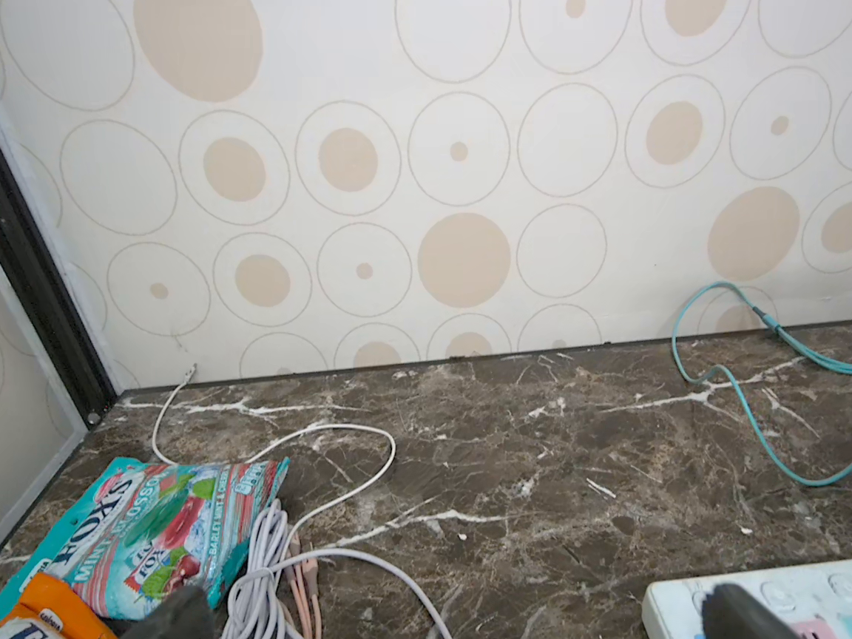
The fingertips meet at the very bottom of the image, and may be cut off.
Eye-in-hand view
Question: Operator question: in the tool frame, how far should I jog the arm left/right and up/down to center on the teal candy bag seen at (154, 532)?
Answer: left 21.0 centimetres and down 18.9 centimetres

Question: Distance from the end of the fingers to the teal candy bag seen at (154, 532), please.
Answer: ~34.4 centimetres

